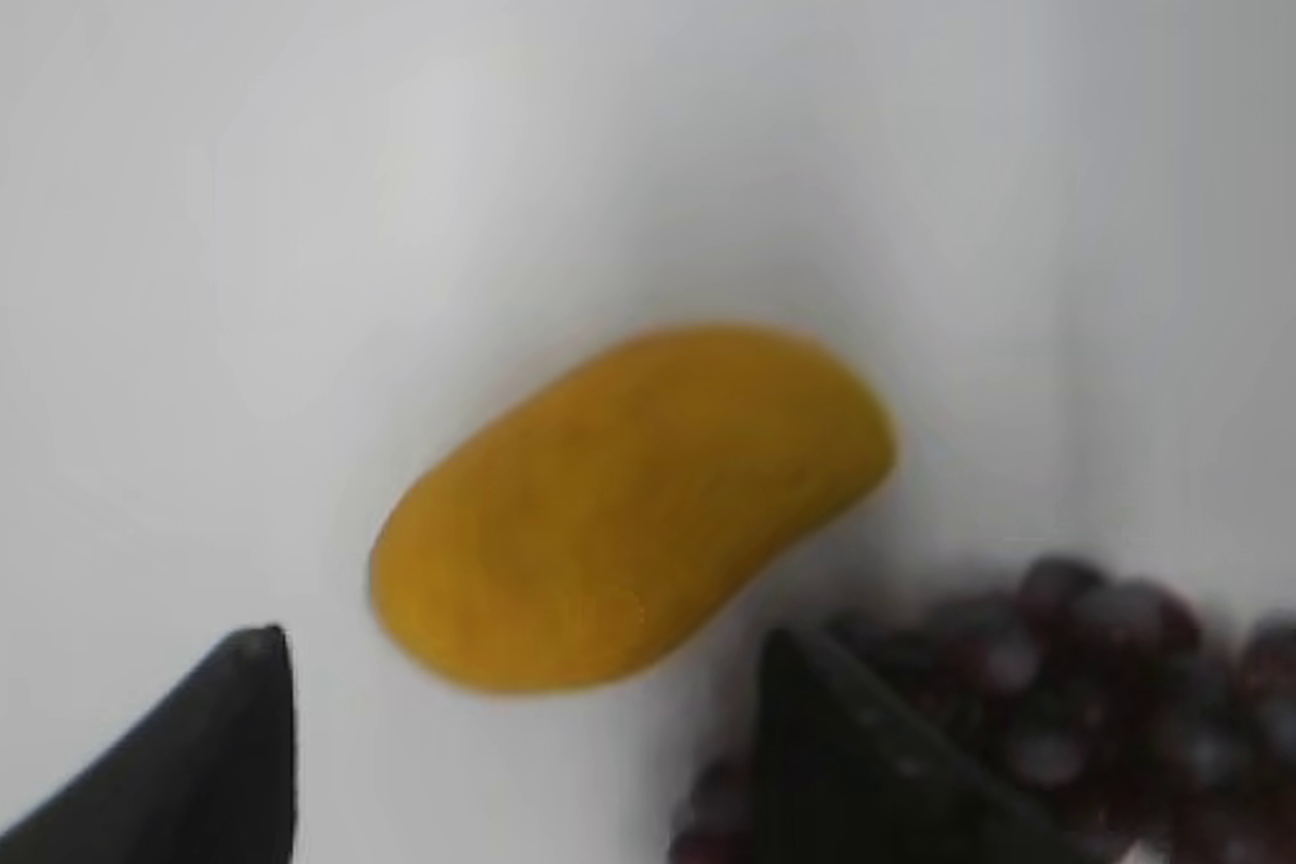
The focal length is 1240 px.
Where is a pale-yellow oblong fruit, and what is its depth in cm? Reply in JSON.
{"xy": [584, 534], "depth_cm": 26.9}
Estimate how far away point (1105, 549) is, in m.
0.305
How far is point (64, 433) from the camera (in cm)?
33.8
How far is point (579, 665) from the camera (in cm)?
27.5
